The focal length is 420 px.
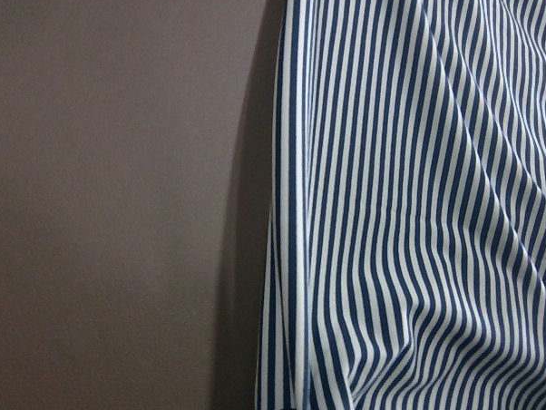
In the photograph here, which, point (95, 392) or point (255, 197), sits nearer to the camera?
point (95, 392)

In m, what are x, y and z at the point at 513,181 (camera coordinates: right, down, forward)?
(0.141, -0.014, 0.248)

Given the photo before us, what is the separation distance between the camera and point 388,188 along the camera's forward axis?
21.8 centimetres

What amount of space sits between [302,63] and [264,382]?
0.463ft

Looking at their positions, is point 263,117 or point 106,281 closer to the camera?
point 106,281

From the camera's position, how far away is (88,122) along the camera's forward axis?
0.17 metres

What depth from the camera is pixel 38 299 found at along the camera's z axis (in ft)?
0.49

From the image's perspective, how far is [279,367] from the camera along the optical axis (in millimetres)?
165

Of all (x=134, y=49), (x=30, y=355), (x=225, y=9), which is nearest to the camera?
(x=30, y=355)

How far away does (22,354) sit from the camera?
0.14m

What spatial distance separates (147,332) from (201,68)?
0.12m

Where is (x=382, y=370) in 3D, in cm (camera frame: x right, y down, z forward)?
(4.8, 7.3, 18.4)

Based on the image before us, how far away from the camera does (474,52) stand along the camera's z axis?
24.9 cm

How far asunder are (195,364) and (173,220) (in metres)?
0.06

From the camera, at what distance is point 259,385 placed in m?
0.17

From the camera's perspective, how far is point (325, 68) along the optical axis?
21.5 centimetres

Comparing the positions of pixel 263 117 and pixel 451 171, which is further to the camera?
pixel 451 171

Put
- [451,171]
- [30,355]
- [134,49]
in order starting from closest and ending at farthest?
[30,355] → [134,49] → [451,171]

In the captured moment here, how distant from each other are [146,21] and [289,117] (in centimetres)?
7.5

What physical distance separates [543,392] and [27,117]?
292 millimetres

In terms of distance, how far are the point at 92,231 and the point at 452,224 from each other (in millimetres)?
179

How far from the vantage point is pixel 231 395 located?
0.17 m

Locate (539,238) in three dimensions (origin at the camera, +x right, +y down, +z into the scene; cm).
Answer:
(15.9, 2.0, 25.2)
